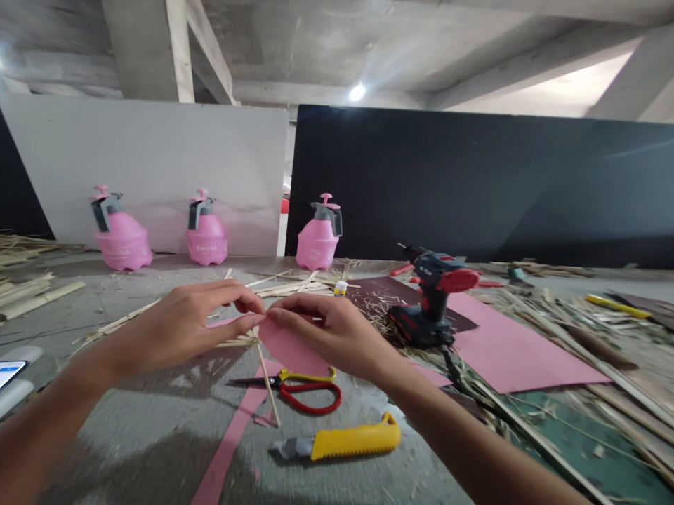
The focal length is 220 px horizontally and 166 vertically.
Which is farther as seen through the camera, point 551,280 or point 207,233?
point 551,280

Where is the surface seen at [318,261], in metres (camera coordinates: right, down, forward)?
(-0.061, 0.038, 0.713)

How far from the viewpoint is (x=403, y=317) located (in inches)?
19.94

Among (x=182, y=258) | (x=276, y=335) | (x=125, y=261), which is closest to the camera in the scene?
(x=276, y=335)

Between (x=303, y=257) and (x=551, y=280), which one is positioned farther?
(x=551, y=280)

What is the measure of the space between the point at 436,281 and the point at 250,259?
0.591m

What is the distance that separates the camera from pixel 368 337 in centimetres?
20.2

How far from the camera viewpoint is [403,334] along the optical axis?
1.630 feet

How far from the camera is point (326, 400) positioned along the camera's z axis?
32.3 cm

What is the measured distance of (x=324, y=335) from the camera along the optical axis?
7.65 inches

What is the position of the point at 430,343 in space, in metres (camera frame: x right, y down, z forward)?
(0.163, 0.222, 0.465)

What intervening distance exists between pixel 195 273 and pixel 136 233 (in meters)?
0.226

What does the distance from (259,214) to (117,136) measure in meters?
0.499

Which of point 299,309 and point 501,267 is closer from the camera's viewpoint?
point 299,309

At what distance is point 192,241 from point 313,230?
379 millimetres

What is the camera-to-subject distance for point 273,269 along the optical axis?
701 mm

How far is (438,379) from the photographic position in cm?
40.8

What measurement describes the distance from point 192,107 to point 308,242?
60.8cm

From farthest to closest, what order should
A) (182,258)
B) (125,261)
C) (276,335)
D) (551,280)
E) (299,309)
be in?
(551,280) → (182,258) → (125,261) → (299,309) → (276,335)

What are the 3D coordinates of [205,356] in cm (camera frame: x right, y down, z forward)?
(-22.5, 24.2, 33.7)

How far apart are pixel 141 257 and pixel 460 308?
882 mm

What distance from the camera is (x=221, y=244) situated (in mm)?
631

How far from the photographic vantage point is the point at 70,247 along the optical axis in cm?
60.2
